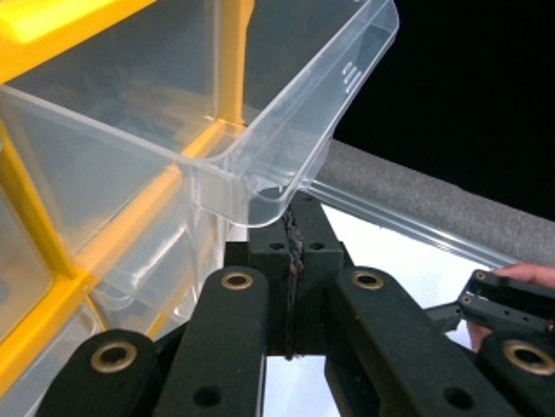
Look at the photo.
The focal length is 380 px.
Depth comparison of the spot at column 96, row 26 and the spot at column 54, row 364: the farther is the spot at column 54, row 364.
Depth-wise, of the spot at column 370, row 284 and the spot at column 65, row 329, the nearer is the spot at column 370, row 284.
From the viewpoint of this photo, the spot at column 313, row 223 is 9cm away.
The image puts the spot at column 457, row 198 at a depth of 132cm.
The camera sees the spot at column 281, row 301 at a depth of 9cm.
